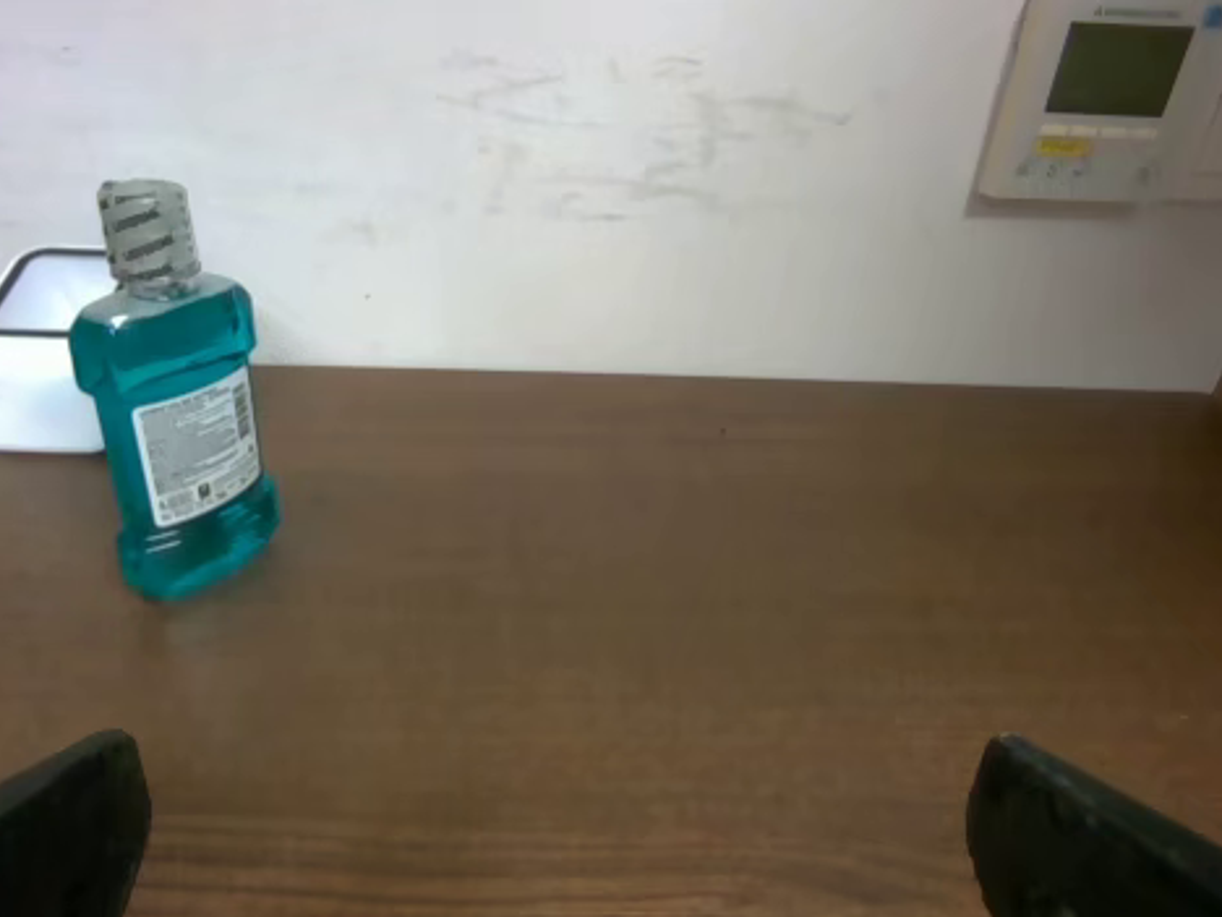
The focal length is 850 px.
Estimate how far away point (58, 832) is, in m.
0.08
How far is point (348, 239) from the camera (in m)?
0.58
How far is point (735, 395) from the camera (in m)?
0.61
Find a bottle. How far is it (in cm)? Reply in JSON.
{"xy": [157, 338], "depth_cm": 33.2}
